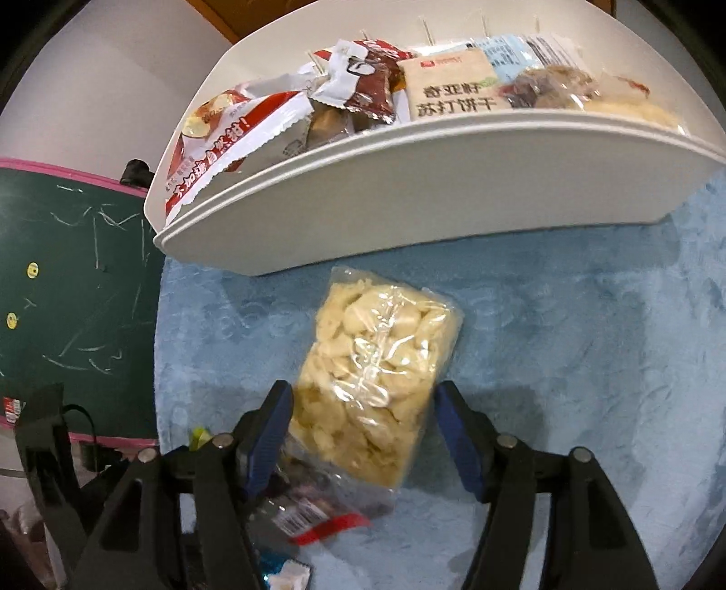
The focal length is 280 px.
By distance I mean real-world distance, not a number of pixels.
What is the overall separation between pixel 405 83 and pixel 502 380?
19.2 centimetres

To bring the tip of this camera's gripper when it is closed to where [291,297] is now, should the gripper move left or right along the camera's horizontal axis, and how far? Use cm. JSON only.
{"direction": "left", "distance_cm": 4.5}

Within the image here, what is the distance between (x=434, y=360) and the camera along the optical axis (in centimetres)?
10.6

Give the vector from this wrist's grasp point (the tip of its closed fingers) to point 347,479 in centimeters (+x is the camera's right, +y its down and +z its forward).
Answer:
(-1.0, 5.4, 0.3)

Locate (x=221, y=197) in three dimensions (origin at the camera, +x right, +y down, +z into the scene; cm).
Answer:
(-5.0, -4.0, 8.2)

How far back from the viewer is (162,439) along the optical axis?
198mm

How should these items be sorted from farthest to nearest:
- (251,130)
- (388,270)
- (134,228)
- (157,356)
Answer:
(134,228) → (157,356) → (388,270) → (251,130)

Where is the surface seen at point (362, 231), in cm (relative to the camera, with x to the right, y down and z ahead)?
(-0.1, -3.6, 12.1)

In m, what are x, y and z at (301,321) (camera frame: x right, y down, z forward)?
(-0.036, 0.005, 0.159)

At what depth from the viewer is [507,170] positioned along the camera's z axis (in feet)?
0.239

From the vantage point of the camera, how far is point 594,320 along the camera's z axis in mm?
101

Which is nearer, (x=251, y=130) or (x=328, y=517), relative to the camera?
(x=251, y=130)

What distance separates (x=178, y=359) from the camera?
20.0 centimetres

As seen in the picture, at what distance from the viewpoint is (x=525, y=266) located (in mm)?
119

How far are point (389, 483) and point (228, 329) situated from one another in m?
0.145

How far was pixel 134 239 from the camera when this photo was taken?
1.243 feet

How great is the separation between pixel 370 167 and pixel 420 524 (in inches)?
6.39

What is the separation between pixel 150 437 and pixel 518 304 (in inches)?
23.83

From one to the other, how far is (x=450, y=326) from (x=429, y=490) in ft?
0.275

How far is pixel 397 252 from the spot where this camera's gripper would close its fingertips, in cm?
7.2

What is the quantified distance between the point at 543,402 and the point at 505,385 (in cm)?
2.2

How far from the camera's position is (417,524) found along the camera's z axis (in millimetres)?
113

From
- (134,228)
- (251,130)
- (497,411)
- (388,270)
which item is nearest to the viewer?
(251,130)

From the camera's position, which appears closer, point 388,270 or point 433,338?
point 433,338

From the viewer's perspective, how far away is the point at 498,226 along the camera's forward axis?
4.59 inches

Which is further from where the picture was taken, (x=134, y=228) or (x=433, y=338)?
(x=134, y=228)

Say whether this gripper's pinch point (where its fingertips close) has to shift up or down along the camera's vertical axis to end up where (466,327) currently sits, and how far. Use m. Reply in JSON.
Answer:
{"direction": "up", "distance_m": 0.029}
